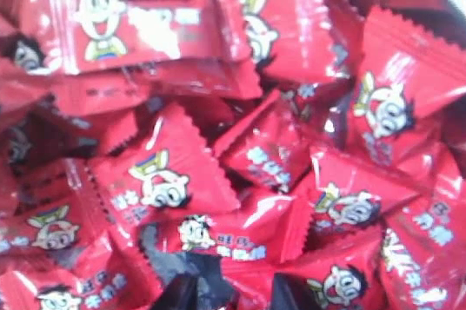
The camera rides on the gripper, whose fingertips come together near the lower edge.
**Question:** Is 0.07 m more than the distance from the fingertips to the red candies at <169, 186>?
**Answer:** yes

